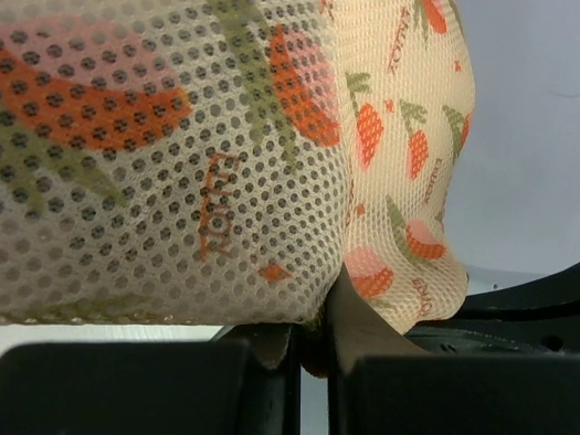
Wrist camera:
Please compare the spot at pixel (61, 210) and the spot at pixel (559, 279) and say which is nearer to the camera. The spot at pixel (61, 210)
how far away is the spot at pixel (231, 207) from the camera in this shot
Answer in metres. 0.088 m
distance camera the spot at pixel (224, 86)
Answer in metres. 0.085 m
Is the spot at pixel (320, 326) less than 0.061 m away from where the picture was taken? Nope
